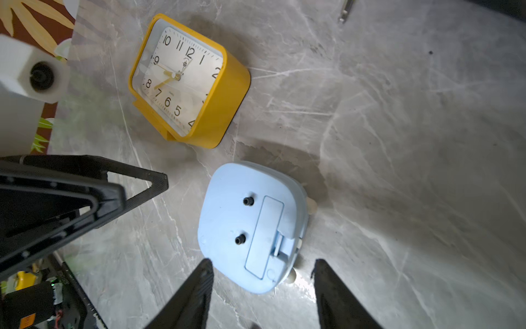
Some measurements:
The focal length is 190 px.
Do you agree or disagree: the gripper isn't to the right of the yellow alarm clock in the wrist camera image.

Disagree.

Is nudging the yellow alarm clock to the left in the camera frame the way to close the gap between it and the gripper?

No.

